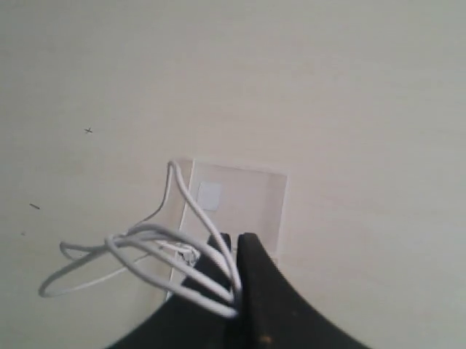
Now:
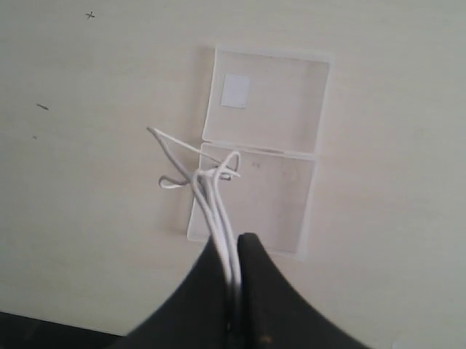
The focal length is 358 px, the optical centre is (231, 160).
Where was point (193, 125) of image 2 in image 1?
[170, 225]
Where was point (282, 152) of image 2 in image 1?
hidden
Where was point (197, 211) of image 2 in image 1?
hidden
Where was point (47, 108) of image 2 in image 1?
[39, 208]
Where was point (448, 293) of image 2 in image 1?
out of view
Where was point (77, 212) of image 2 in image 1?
[53, 308]
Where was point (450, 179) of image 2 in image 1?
[393, 278]
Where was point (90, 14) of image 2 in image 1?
[88, 129]
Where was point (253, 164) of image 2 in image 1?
hidden
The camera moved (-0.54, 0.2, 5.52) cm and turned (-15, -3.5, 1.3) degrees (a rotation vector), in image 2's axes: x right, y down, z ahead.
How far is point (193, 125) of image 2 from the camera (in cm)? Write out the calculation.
In image 1: (170, 225)
Lens distortion: small
Corrected for the turn = (170, 225) rotated by (15, 3.5, -1.3) degrees = (193, 131)
Parallax in y = 131 - 125 = 6 px, too small to triangulate
Depth ~ 35.8 cm
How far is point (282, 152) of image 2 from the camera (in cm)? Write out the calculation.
In image 1: hidden, so can't triangulate
Depth ~ 34.5 cm
